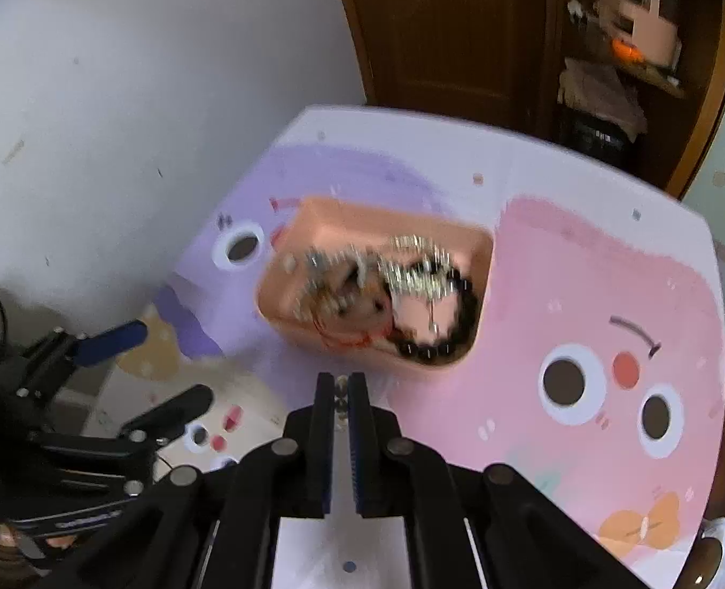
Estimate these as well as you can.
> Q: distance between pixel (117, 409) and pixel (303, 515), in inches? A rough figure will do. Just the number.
13
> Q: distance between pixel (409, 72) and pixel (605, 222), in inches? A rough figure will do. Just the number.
54
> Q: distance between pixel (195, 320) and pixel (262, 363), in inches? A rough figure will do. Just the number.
4
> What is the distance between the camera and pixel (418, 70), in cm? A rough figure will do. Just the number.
123
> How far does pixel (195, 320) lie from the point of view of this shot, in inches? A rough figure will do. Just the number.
12
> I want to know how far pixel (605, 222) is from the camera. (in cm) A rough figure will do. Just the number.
28
